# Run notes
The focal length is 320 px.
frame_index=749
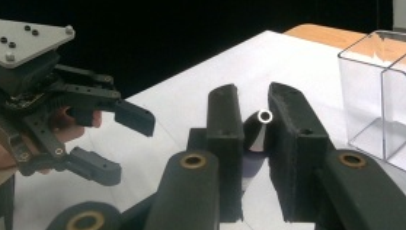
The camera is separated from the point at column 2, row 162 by 0.299 m.
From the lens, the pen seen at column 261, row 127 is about 0.093 m away.
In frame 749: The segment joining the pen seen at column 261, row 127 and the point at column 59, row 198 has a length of 0.356 m.
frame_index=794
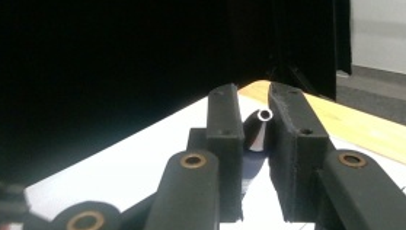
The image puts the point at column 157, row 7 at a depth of 1.207 m.
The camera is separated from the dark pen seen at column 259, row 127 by 0.094 m.
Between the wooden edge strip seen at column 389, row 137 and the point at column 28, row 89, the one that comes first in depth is the wooden edge strip seen at column 389, row 137.
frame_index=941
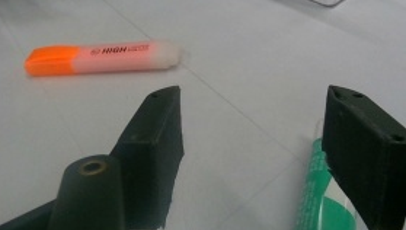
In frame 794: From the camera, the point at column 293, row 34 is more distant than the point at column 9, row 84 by 0.368 m.
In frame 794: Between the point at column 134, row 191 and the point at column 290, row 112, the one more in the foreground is the point at column 290, row 112.
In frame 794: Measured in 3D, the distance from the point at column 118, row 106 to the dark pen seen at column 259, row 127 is 1.199 m.
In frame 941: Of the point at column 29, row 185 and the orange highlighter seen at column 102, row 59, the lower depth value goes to the point at column 29, row 185.
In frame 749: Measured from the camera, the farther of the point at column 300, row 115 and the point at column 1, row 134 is the point at column 1, row 134.
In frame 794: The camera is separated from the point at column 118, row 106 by 1.243 m.
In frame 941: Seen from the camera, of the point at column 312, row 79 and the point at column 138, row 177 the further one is the point at column 312, row 79.
